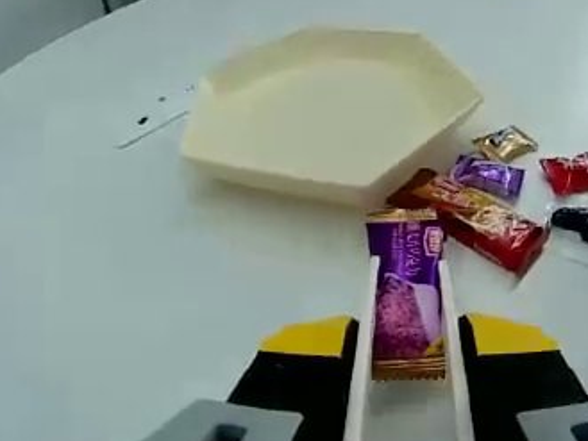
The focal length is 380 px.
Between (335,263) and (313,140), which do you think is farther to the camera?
(313,140)

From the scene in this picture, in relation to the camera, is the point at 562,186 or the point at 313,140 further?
the point at 313,140

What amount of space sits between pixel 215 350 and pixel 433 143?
159 millimetres

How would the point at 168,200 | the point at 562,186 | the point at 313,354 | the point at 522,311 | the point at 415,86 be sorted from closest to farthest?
the point at 313,354
the point at 522,311
the point at 562,186
the point at 168,200
the point at 415,86

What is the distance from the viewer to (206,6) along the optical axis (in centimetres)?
55.6

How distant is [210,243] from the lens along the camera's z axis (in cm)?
21.5

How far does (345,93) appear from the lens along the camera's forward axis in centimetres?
28.4

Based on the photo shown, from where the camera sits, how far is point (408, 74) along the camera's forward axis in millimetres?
282

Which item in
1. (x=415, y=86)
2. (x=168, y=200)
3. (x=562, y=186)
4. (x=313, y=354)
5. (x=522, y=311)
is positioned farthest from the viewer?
(x=415, y=86)

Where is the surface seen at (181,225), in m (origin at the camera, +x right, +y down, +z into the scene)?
(-0.071, 0.005, 0.228)

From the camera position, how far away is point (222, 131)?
270mm

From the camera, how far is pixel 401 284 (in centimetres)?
13.2

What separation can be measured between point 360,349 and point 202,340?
104 millimetres

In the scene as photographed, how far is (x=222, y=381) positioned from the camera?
16.1 cm

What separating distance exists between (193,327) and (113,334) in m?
0.051

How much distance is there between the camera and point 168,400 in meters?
0.158

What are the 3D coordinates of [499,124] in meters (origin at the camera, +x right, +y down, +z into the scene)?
(0.147, -0.068, 0.236)

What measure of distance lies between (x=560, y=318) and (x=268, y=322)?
0.450 feet

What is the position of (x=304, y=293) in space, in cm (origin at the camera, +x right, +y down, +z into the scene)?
(0.4, 3.6, 18.3)

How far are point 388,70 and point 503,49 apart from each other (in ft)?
0.468

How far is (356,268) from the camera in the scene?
187mm

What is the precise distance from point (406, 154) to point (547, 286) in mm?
100
